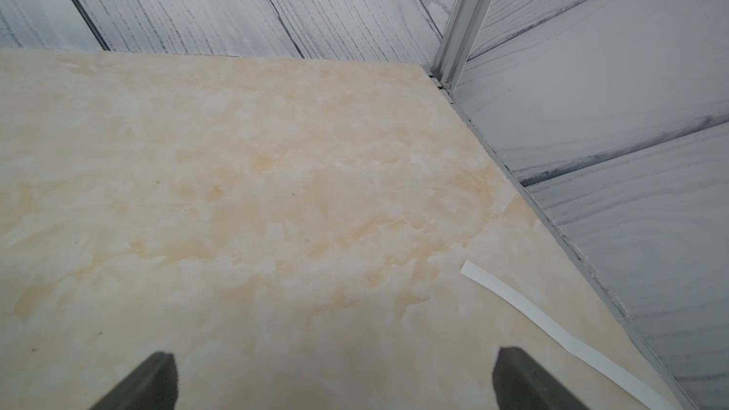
The TCP must translate sideways to align with the thin white strip near (550, 325), by 139 millimetres to the right.
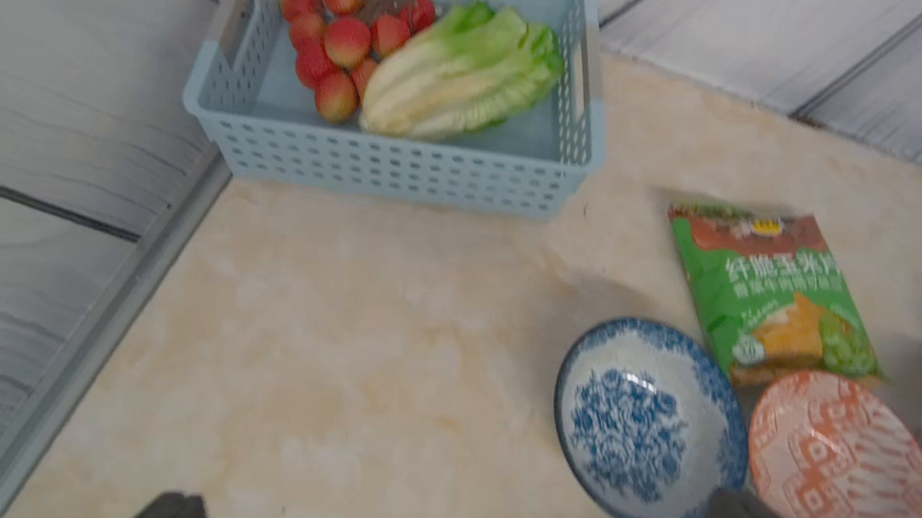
The TCP must translate sideways to align with the orange patterned bowl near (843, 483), by 269 millimetres to the right.
